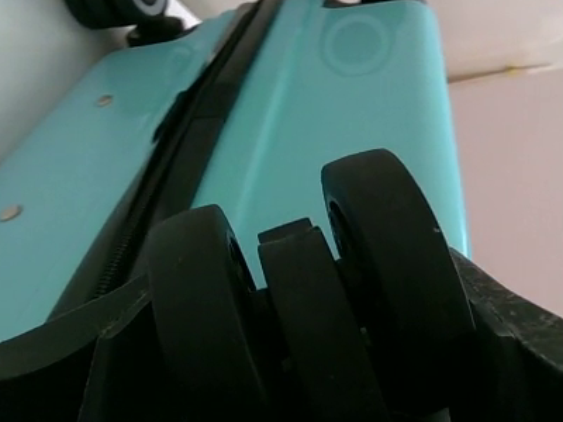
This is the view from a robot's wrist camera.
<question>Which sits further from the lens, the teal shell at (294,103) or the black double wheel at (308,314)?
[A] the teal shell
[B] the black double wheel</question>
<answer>A</answer>
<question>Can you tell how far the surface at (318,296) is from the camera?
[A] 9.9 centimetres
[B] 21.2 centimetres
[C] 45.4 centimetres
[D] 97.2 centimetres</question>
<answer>A</answer>
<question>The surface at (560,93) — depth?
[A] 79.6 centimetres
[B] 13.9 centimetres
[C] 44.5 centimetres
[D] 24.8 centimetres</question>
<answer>A</answer>
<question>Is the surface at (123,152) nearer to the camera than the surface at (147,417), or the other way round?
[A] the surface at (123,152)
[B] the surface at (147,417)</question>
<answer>B</answer>
